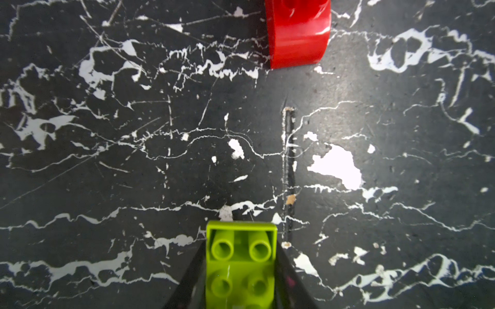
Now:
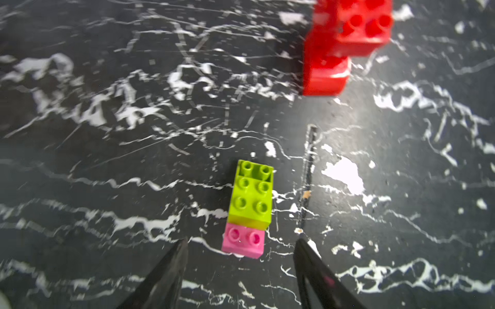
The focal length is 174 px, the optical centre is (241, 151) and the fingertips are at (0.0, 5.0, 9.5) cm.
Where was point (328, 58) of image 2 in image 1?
[297, 5]
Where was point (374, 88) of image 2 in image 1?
[367, 44]
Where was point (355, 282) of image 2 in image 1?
[360, 292]
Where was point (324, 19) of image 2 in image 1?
out of view
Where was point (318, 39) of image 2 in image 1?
out of view
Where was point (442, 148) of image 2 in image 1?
[460, 114]
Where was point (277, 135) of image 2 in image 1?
[243, 129]
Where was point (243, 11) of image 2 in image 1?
out of view
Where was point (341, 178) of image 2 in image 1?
[333, 172]
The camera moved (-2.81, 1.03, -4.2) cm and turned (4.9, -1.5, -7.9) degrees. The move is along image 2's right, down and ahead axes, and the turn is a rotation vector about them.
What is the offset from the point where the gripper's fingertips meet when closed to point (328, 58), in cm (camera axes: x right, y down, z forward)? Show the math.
Match in image 1: (297, 5)
Lens distortion: small
Corrected for the turn = (297, 5) rotated by (-4.9, 1.5, 7.9) degrees = (316, 36)
Disparity in y = 36 - 58 = -22 px
Pixels from centre = 36 - 151 = -115 px
Depth = (focal length * move down - pixels from centre * move ahead) / disparity = (174 * 1.03 - (-115) * (-4.2)) / (-22) = (179.22 - 483) / (-22) = -303.78 / (-22) = 13.8 cm
Right of the camera ≈ 6.9 cm
Down from the camera ≈ -6.9 cm
Offset = (right, down, depth) - fingertips = (6.9, -6.9, 13.8) - (0.0, 5.0, 9.5) = (6.9, -11.9, 4.3) cm
Would closing now pinch that exact spot? no
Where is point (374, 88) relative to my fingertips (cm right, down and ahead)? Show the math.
Match in image 1: (367, 44)
Lens distortion: small
Corrected for the turn = (367, 44) rotated by (-4.9, 1.5, 7.9) degrees = (381, 79)
Disparity in y = 79 - 88 = -9 px, too small to triangulate
Estimated depth ≈ 16.0 cm
Right of the camera ≈ 12.3 cm
Down from the camera ≈ -5.5 cm
Offset = (right, down, depth) - fingertips = (12.3, -5.5, 16.0) - (0.0, 5.0, 9.5) = (12.3, -10.5, 6.5) cm
Would closing now pinch that exact spot? no
